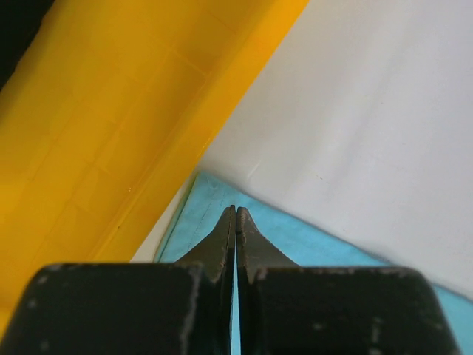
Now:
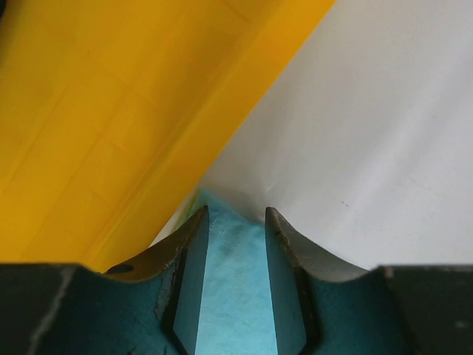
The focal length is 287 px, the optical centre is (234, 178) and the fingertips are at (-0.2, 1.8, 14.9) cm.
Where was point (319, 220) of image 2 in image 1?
[298, 188]
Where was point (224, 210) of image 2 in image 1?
[221, 186]
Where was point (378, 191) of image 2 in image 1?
[344, 165]
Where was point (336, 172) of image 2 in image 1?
[310, 150]
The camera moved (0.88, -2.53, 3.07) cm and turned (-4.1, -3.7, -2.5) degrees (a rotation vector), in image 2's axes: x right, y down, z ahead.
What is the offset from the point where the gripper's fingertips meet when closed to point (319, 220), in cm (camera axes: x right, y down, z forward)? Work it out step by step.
In image 1: (298, 188)
Lens distortion: small
With the camera's turn undone = (298, 188) rotated by (4.1, 3.7, 2.5) degrees = (318, 171)
Shift in y = 171 - 220 = -49 px
Pixels from centre = 171 - 178 = -7 px
Depth = (focal length * move down - pixels from centre * move ahead) / shift = (287 * (-2.53) - (-7) * 3.07) / (-49) = (-726.11 - (-21.49)) / (-49) = -704.62 / (-49) = 14.4 cm
Right of the camera = (x - centre x) * depth / focal length = (319 - 234) * 14.4 / 287 = 4.3 cm
Down from the camera = (y - centre y) * depth / focal length = (220 - 178) * 14.4 / 287 = 2.1 cm
Offset = (right, down, depth) - fingertips = (4.3, 2.1, 14.4) - (-0.2, 1.8, 14.9) = (4.5, 0.3, -0.5) cm
Would the fingertips close on that exact spot? maybe
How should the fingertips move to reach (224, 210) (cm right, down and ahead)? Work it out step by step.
In image 1: (221, 186)
Lens distortion: small
With the camera's turn undone = (221, 186) rotated by (4.1, 3.7, 2.5) degrees = (240, 165)
Shift in y = 165 - 210 = -45 px
Pixels from centre = 165 - 178 = -13 px
Depth = (focal length * move down - pixels from centre * move ahead) / shift = (287 * (-2.53) - (-13) * 3.07) / (-45) = (-726.11 - (-39.91)) / (-45) = -686.2 / (-45) = 15.2 cm
Right of the camera = (x - centre x) * depth / focal length = (224 - 234) * 15.2 / 287 = -0.5 cm
Down from the camera = (y - centre y) * depth / focal length = (210 - 178) * 15.2 / 287 = 1.7 cm
Offset = (right, down, depth) - fingertips = (-0.5, 1.7, 15.2) - (-0.2, 1.8, 14.9) = (-0.3, -0.1, 0.3) cm
Would the fingertips close on that exact spot? yes
